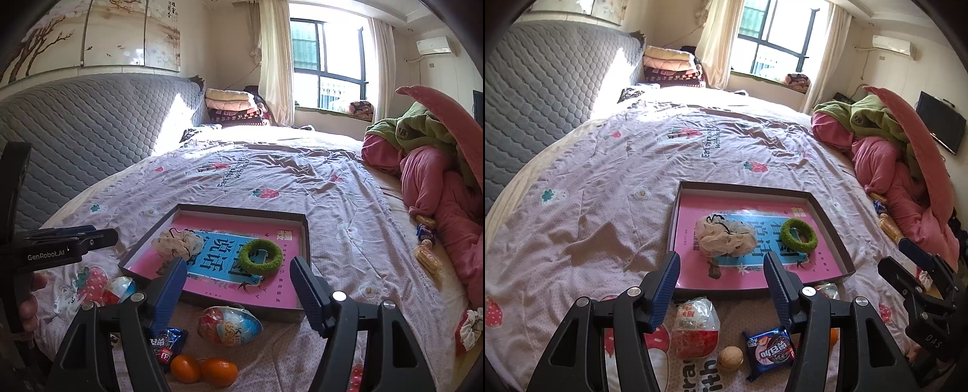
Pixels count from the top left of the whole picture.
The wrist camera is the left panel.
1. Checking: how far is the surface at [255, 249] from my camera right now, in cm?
32.3 cm
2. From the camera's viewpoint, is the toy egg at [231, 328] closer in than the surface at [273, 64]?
yep
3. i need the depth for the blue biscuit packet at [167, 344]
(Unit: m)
0.168 m
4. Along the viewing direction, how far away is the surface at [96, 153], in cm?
64.8 cm
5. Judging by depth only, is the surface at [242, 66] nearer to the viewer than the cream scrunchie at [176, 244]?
nope
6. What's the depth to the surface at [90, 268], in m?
0.271 m
